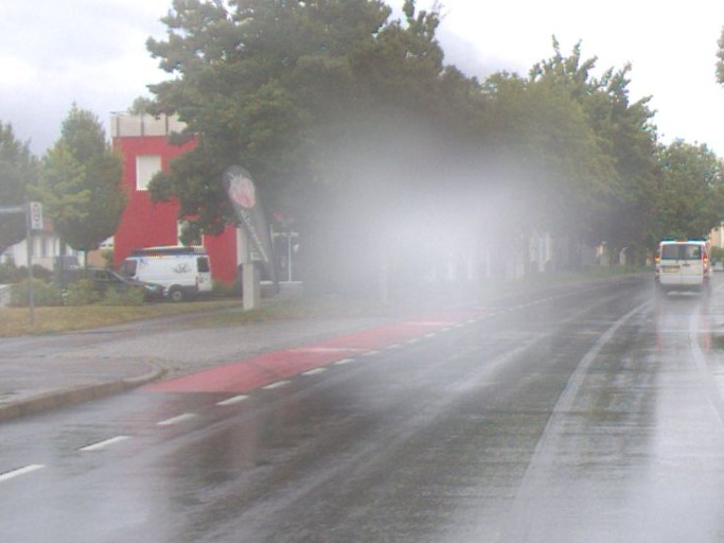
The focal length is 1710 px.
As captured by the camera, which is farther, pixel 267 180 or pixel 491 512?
pixel 267 180

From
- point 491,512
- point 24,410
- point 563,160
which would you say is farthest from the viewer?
point 563,160

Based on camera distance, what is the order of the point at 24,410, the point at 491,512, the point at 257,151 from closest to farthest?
1. the point at 491,512
2. the point at 24,410
3. the point at 257,151

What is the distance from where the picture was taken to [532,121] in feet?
184

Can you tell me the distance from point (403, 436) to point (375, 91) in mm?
8289

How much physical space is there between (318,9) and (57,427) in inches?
1093

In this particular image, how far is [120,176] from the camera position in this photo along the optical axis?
71.1 m

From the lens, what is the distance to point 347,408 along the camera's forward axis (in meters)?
42.1

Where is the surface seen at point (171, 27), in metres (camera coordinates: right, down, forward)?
(-4.82, -5.98, 45.09)

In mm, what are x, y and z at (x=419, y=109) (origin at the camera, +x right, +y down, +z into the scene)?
(1422, -3848, 42964)

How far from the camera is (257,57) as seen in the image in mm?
42798

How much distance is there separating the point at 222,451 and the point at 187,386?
2155 centimetres

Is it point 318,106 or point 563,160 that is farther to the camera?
point 563,160

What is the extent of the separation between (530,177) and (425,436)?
53.8 feet

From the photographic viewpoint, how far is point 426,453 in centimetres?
4195

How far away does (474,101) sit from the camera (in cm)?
4734

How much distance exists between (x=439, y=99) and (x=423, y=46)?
185 inches

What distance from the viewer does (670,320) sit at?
5644 cm

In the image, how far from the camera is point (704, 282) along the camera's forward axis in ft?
185

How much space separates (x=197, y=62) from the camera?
139 feet

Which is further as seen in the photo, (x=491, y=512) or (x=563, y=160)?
(x=563, y=160)

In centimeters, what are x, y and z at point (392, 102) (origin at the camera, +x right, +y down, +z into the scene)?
(78, -410, 4386)

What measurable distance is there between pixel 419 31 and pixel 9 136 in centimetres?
2145
